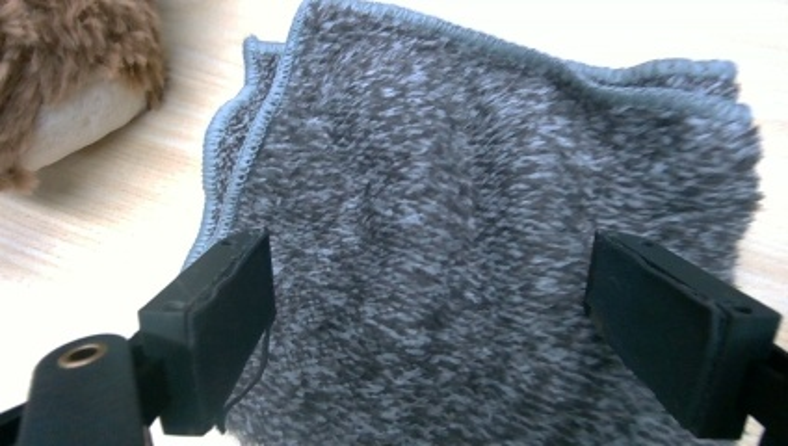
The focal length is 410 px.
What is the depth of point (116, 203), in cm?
14.6
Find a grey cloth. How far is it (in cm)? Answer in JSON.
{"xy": [465, 186], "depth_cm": 11.5}
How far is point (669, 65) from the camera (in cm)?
11.5
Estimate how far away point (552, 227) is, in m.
0.10
